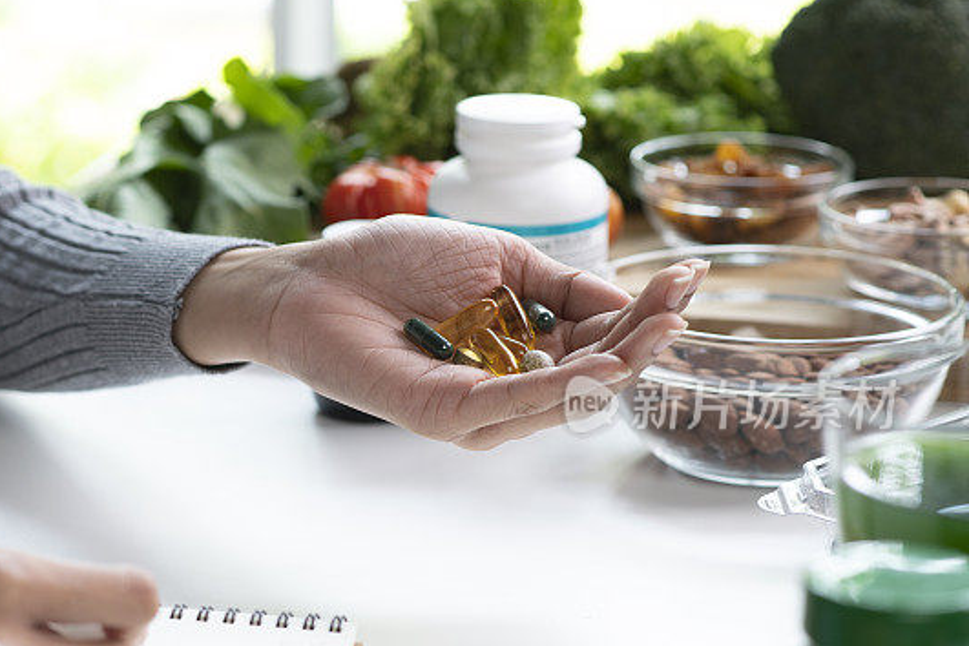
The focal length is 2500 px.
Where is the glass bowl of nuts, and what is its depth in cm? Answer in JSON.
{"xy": [736, 187], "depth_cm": 147.4}
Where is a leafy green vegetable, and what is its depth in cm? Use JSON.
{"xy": [234, 157], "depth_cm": 150.4}
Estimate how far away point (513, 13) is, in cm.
156.0
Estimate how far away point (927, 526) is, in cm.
79.7
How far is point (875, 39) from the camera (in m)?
1.549
